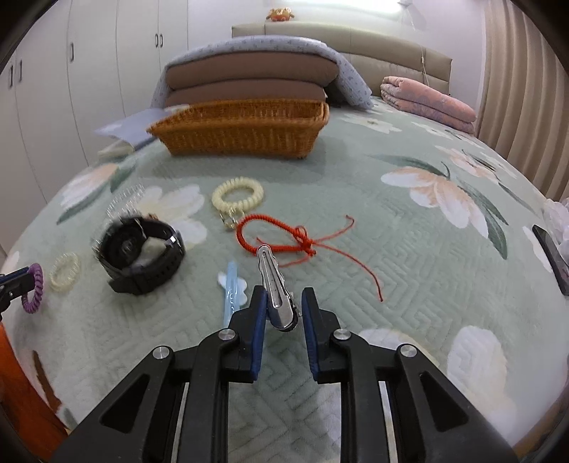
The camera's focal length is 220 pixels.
Estimate depth: the surface at column 363, row 350. Give it in centimeters. Just the number.
7

Compare the depth of the surface at column 276, row 61 and the surface at column 407, row 114; which is closer to the camera?
surface at column 276, row 61

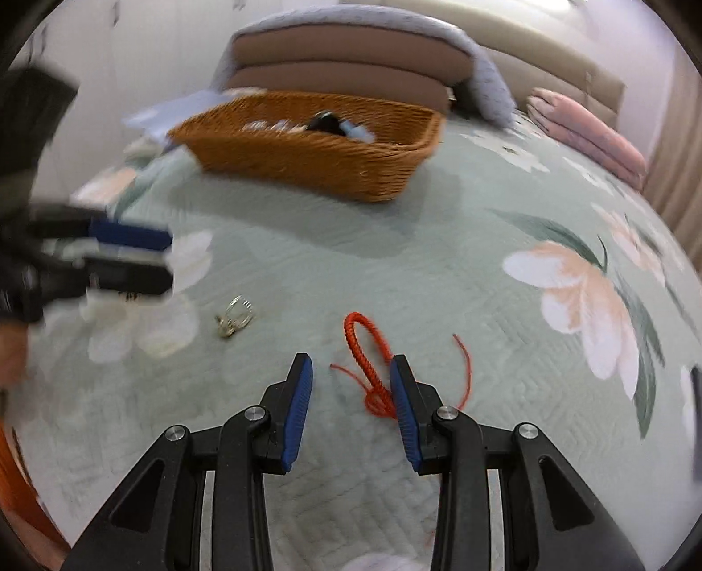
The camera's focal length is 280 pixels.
Estimate depth: the surface at column 184, row 207. Give it in centimeters. Just the number.
22

Compare the depth of the surface at column 185, row 414 and the surface at column 300, row 140; which is closer to the camera?
surface at column 185, row 414

